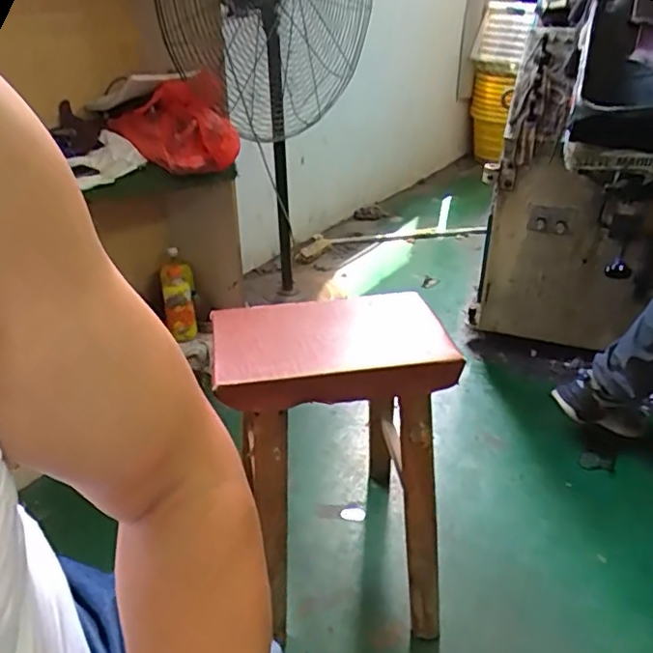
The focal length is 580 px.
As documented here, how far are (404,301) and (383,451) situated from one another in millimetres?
421

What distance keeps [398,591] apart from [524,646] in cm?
22.9

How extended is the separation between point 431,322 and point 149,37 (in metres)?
1.01

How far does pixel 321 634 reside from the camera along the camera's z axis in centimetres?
102.6

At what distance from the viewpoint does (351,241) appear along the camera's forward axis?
2.66m

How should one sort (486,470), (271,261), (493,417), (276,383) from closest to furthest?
(276,383)
(486,470)
(493,417)
(271,261)

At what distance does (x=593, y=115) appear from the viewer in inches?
49.29

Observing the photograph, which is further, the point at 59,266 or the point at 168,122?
the point at 168,122

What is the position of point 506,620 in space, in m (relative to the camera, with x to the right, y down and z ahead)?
(0.324, 0.529, 1.046)

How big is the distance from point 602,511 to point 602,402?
10.56 inches

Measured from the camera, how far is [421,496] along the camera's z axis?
92.6 centimetres

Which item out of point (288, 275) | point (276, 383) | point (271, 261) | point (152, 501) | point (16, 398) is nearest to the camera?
point (16, 398)

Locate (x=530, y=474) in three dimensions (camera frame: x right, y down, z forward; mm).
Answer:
(475, 345, 1353)

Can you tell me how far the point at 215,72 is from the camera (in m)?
1.42

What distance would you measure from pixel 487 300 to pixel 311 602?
1087 mm

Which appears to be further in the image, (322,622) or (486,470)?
(486,470)

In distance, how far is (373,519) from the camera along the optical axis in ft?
4.06

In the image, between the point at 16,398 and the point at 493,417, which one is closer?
the point at 16,398

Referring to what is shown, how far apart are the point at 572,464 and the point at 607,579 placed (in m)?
0.32

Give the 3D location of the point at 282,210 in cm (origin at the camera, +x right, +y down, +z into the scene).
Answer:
(-14.5, -38.3, 191.4)

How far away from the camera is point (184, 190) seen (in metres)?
1.65

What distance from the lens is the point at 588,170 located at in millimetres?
1416

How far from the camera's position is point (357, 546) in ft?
3.87
